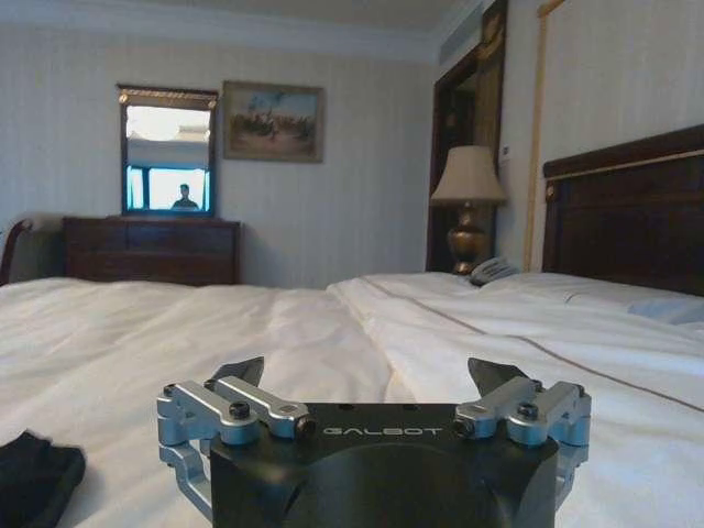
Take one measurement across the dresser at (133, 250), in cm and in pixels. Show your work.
Actual size ≈ 113.0 cm
Edge pixels: (66, 249), (238, 252)
Size in the image = √((238 - 66)² + (252 - 249)²) = 172 px
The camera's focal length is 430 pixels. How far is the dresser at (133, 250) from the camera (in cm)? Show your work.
Depth = focal length × actual size / size in the image = 430 × 113.0 / 172 = 282.5 cm
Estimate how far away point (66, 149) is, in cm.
321.9
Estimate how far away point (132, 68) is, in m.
3.241
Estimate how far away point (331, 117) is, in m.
3.527
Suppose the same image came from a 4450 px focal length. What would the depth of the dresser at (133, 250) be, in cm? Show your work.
Depth = focal length × actual size / size in the image = 4450 × 113.0 / 172 = 2923.5 cm
